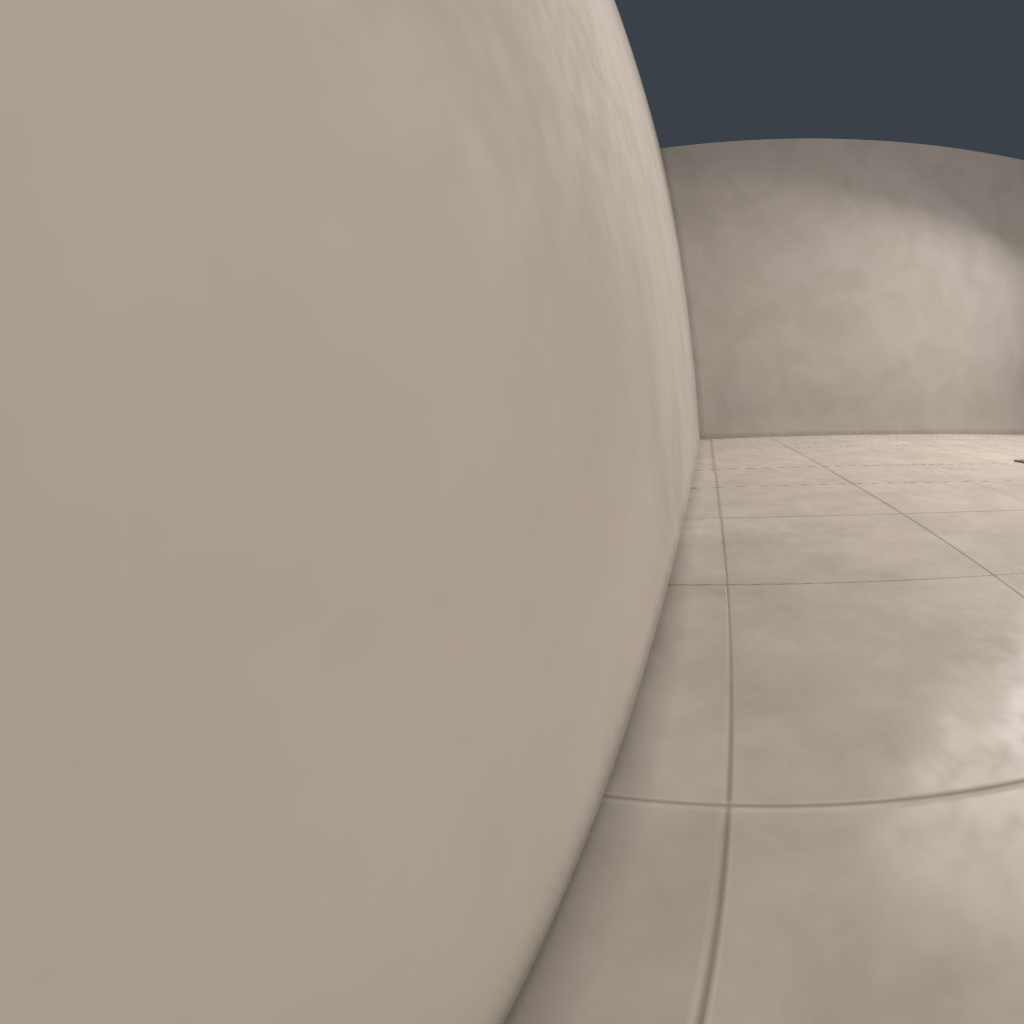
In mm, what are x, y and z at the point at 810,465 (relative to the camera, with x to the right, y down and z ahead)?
(1341, -209, 1993)

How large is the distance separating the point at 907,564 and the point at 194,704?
987 mm

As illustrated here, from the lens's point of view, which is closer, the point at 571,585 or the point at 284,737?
the point at 284,737

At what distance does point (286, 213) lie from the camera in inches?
3.31

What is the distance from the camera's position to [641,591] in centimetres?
51.0

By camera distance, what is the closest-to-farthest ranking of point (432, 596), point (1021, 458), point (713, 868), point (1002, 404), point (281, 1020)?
1. point (281, 1020)
2. point (432, 596)
3. point (713, 868)
4. point (1021, 458)
5. point (1002, 404)

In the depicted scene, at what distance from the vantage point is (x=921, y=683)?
0.385 m

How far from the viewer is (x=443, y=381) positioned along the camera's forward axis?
5.72 inches

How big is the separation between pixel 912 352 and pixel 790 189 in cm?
173.2

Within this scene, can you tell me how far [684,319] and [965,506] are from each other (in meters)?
1.899

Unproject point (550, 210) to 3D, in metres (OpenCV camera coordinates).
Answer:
(0.022, -0.174, 0.255)

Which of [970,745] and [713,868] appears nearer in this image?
[713,868]

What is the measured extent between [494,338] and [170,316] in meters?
0.130

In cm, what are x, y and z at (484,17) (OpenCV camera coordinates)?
(-1.4, -25.7, 17.3)

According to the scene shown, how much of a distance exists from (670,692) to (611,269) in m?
0.424

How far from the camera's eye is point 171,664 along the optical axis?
0.208ft

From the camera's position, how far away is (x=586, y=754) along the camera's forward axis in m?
0.297

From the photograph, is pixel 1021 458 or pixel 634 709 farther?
pixel 1021 458

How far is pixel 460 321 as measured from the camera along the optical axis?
15.5 centimetres

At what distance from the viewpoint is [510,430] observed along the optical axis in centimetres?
19.2

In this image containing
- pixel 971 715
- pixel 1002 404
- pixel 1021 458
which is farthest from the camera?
pixel 1002 404

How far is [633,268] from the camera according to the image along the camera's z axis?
58.5 centimetres

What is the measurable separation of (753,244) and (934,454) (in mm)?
2464
